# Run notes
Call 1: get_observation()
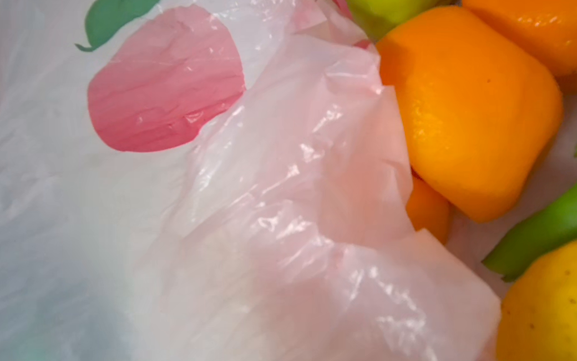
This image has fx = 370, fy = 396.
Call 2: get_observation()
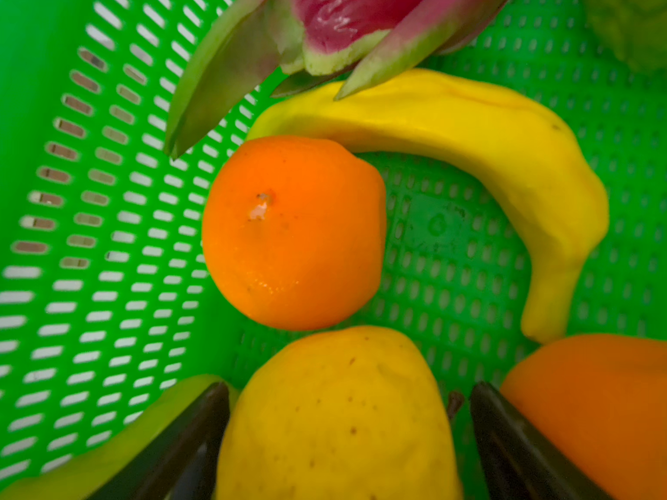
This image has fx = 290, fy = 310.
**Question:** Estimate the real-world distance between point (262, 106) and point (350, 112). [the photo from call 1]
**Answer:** About 0.03 m

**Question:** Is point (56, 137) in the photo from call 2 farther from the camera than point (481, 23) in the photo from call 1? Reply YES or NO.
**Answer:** NO

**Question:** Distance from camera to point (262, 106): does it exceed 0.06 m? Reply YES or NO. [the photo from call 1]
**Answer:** YES

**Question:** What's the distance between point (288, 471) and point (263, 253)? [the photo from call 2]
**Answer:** About 0.05 m

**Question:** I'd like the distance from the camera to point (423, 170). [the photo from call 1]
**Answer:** About 0.12 m

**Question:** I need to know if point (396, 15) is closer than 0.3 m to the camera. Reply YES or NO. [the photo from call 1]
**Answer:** YES

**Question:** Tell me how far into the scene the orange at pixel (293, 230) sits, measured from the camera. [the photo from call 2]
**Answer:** About 0.09 m

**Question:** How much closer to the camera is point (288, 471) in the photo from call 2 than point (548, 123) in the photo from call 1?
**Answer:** 0.04 m

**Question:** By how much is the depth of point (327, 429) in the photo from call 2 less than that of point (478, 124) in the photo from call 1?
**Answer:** 0.04 m

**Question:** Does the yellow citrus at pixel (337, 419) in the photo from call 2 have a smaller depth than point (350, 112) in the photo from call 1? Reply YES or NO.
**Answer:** YES

